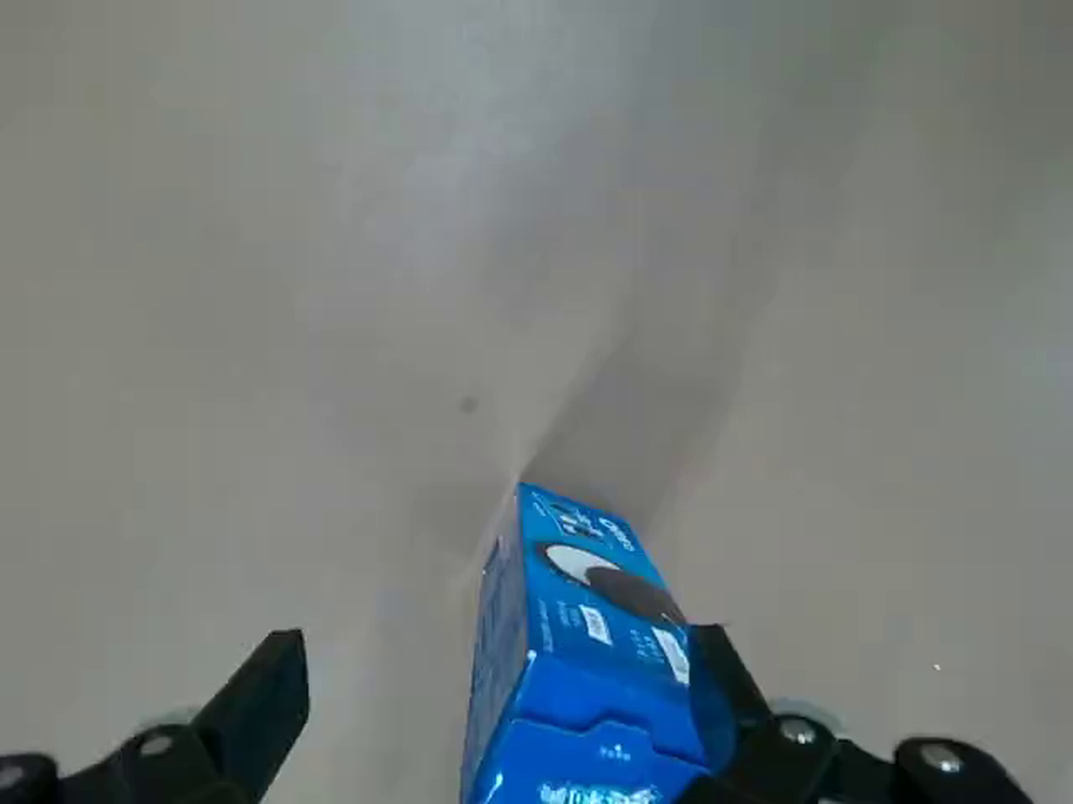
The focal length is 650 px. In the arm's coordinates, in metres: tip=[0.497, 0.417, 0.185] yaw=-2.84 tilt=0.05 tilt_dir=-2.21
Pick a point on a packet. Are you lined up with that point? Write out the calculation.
Packet: pixel (585, 662)
Spot straight below the gripper: (508, 483)
Gap right in the image ≈ 0.021 m
Gap up in the image ≈ -0.011 m
Image right, in the arm's axes = (cos(yaw), sin(yaw)) = (cos(-2.84), sin(-2.84)) = (-0.955, -0.297)
Image up, in the arm's axes = (-sin(yaw), cos(yaw)) = (0.297, -0.955)
Move = gap right × image right + gap up × image up = 0.021 × (-0.955, -0.297) + (-0.011) × (0.297, -0.955) = (-0.023, 0.004) m
New position = tip + move = (0.497, 0.417) + (-0.023, 0.004) = (0.474, 0.421) m
Length of the move = √((-0.023)² + 0.004²) = 0.023 m
Lined up (within 0.02 m)? 0.023 ≥ 0.02, so no
